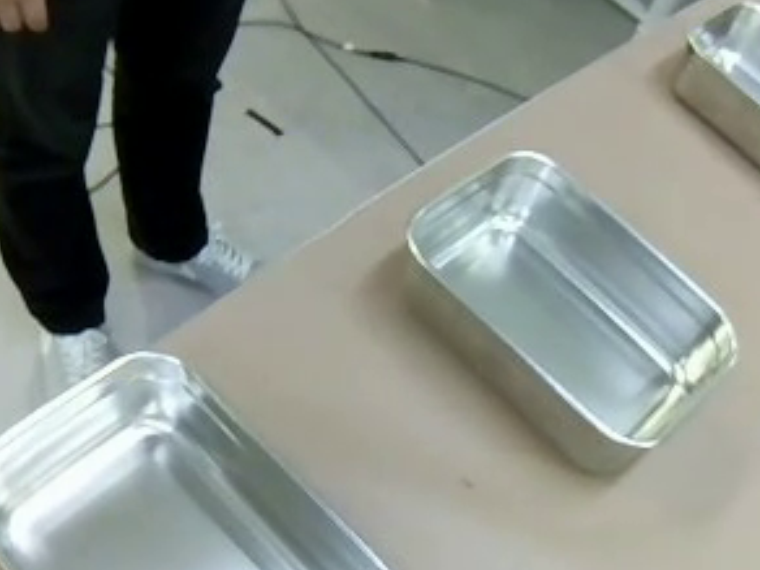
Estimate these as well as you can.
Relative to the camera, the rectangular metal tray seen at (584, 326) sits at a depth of 58 cm.
